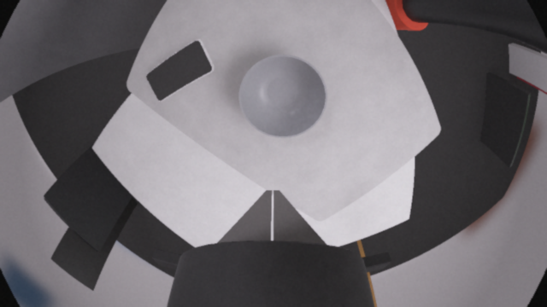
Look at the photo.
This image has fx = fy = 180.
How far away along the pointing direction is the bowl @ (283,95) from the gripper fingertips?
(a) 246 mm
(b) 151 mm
a
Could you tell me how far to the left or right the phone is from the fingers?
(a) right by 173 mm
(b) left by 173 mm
b
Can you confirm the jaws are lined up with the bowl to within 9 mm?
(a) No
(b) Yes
a
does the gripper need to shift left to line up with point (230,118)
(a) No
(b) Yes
b
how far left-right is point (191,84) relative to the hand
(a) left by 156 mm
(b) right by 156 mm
a
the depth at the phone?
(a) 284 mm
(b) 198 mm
a
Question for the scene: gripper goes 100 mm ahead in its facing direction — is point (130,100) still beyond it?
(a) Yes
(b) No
a
